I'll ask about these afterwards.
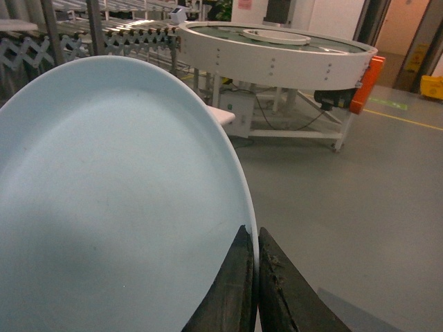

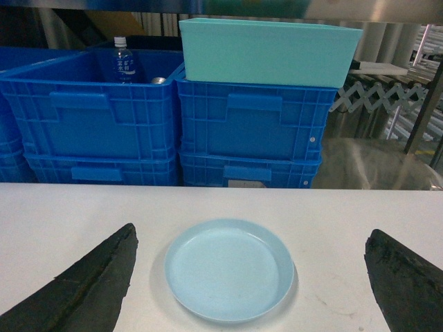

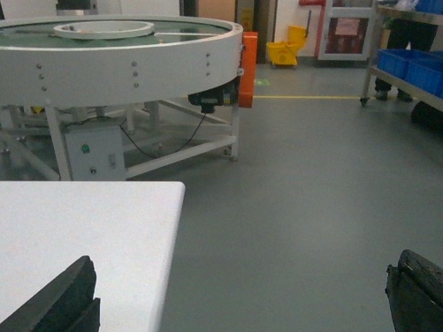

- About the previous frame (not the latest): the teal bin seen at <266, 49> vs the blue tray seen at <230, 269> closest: the blue tray
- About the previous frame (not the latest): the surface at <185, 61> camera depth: 505 mm
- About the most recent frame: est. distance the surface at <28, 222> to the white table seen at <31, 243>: 59 mm
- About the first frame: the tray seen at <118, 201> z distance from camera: 134 mm
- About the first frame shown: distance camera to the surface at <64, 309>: 129 mm
